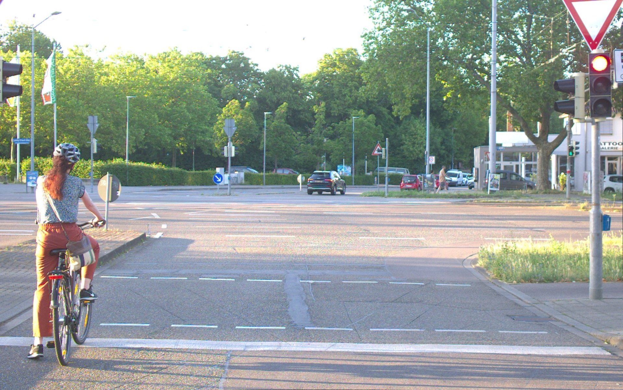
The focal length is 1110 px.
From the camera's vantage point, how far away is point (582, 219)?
3239 cm

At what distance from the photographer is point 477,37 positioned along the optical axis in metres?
63.7

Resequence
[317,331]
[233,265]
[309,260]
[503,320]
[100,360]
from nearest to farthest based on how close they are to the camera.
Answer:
[100,360], [317,331], [503,320], [233,265], [309,260]

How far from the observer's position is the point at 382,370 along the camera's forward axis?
9109 mm

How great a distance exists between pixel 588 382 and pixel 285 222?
21.1 m

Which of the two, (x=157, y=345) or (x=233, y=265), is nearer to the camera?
(x=157, y=345)

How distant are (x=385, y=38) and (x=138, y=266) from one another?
53.1 m

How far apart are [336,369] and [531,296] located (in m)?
6.56

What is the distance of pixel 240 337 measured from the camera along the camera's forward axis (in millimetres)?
10860

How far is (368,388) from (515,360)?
1.90 metres

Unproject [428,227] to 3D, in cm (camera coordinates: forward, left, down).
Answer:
(2832, -302, 93)

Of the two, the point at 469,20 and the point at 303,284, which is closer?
the point at 303,284

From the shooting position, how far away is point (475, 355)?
9.94 metres

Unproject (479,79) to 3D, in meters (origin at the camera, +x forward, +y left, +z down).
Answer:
(65.00, -9.96, -6.45)

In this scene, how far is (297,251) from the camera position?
2130 centimetres

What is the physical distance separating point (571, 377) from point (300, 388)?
2257 millimetres

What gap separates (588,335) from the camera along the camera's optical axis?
1157cm

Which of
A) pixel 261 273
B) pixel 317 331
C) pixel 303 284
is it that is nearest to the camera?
pixel 317 331

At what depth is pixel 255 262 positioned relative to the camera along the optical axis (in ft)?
61.7

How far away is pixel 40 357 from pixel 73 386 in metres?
1.10

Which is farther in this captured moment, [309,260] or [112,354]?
[309,260]

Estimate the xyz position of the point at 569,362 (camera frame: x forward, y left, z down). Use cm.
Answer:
(967, -227, 148)

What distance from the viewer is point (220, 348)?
32.9 feet
